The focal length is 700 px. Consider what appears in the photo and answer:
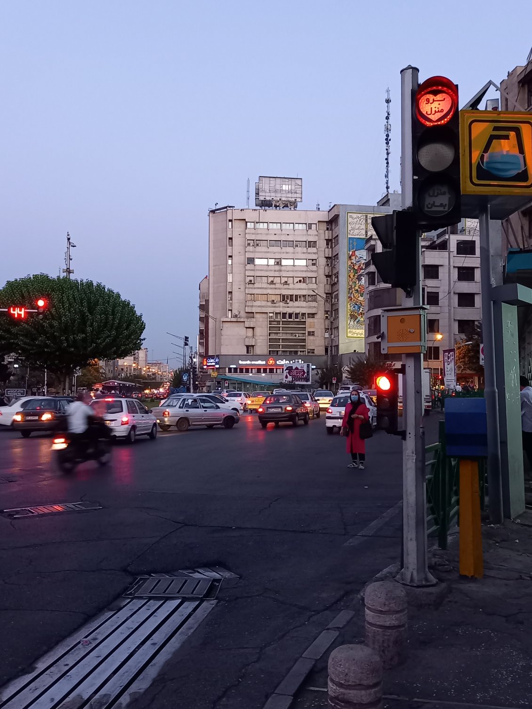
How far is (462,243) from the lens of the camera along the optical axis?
76.9 m

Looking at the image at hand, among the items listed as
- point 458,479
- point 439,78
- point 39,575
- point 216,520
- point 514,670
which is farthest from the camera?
point 216,520

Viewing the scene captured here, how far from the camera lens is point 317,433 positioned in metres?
28.2

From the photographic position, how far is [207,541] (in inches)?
335

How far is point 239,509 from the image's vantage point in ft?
35.1

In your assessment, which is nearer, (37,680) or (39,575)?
(37,680)

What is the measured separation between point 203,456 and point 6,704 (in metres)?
14.6

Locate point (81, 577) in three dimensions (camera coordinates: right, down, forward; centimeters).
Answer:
(-179, 217, 679)

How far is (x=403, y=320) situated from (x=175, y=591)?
3.24 meters

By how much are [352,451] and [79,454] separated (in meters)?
6.19

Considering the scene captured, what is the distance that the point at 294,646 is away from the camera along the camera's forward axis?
500 centimetres

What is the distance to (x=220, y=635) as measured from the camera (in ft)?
17.4

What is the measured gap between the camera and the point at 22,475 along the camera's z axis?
14547mm

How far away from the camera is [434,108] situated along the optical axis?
18.7 ft

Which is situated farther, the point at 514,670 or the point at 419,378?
the point at 419,378

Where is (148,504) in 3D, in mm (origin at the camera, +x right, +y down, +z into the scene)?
(-1849, 2358, 10984)

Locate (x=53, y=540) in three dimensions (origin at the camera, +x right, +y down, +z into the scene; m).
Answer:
(-2.54, 2.22, 8.36)

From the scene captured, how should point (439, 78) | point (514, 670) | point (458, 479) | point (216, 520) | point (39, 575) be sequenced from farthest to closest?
point (216, 520) > point (458, 479) > point (39, 575) > point (439, 78) > point (514, 670)

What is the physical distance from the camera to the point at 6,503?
10.9 meters

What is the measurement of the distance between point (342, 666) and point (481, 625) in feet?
6.99

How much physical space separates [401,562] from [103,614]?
265 centimetres

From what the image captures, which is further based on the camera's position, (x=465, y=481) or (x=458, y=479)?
(x=458, y=479)

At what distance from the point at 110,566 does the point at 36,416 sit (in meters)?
21.4
